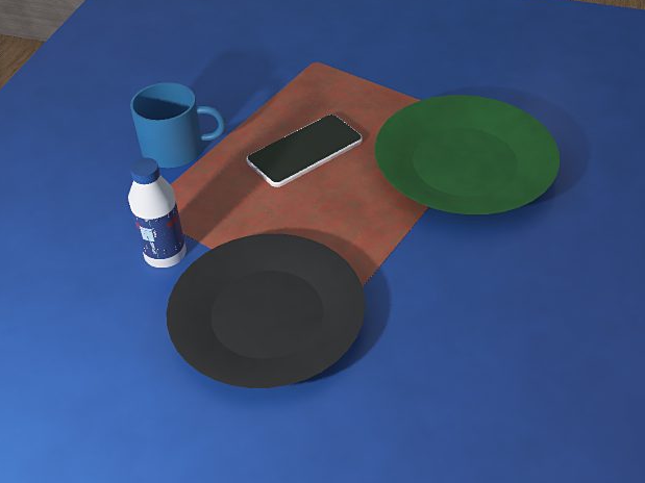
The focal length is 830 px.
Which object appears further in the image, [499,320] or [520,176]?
[520,176]

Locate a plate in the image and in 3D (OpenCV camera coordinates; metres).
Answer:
[467, 154], at (0.197, -0.118, 1.121)

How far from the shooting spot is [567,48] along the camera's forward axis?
4.262 feet

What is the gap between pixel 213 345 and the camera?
909 mm

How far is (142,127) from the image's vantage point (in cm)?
108.6

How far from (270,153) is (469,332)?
38.3cm

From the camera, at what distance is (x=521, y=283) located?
3.174 feet

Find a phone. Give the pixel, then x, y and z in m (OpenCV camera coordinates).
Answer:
[303, 150], at (-0.025, -0.124, 1.130)

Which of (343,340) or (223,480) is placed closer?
(223,480)

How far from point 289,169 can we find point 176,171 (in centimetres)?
15.3

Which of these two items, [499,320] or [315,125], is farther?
[315,125]

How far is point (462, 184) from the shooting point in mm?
1080

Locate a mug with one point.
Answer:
(173, 133)

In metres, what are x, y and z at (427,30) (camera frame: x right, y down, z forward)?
(0.171, -0.343, 1.343)

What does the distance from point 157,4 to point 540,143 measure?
2.309ft

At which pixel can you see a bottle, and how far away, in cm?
(155, 214), 93.9 cm

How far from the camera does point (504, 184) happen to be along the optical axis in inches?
42.44

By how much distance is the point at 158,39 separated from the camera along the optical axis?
1.34m

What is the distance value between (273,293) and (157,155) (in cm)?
28.1

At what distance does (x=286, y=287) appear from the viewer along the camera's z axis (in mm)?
967

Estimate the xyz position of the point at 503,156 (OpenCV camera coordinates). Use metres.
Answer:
(0.245, -0.115, 1.116)
